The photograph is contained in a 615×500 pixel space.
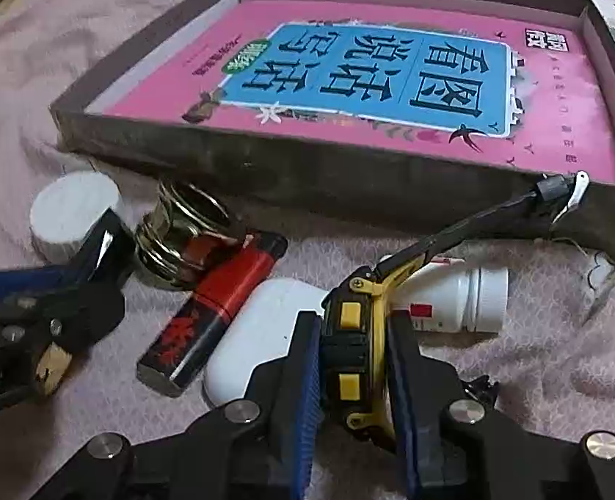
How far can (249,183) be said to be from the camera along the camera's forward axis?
195mm

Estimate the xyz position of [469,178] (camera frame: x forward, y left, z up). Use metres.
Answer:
(0.150, -0.057, 0.025)

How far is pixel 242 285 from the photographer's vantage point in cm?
17.4

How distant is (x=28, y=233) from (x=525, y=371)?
0.236m

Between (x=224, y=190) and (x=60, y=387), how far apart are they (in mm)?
114

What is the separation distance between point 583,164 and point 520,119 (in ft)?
0.146

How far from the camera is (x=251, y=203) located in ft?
0.668

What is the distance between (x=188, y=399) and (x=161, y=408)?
0.43 inches

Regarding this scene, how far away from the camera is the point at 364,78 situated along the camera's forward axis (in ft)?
0.801

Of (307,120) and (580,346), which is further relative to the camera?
(307,120)

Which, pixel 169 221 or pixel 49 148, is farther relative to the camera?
pixel 49 148

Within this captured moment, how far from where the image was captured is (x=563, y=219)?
5.86 inches

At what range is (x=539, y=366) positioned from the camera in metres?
0.138

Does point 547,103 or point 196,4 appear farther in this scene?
point 196,4

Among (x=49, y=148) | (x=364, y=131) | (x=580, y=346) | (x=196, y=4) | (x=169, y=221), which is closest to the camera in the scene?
(x=580, y=346)

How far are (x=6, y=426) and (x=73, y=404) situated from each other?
0.128 ft

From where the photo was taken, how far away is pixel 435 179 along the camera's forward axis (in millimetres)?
157

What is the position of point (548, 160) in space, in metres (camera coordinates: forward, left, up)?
(0.185, -0.111, 0.040)

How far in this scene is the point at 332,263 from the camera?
0.600ft

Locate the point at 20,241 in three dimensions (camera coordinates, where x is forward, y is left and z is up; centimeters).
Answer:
(20.2, 15.2, 0.1)

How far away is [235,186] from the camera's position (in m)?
0.201

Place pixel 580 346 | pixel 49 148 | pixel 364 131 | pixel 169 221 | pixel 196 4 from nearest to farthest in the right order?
pixel 580 346
pixel 169 221
pixel 364 131
pixel 49 148
pixel 196 4

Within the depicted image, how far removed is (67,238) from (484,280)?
17.4cm
